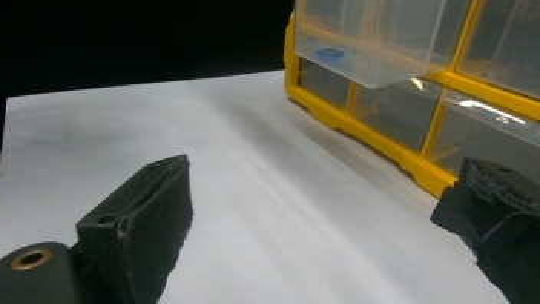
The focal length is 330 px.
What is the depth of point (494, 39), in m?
0.276
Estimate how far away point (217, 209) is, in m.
0.301
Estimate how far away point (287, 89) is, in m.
0.531
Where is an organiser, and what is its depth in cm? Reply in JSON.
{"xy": [379, 22], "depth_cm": 24.6}
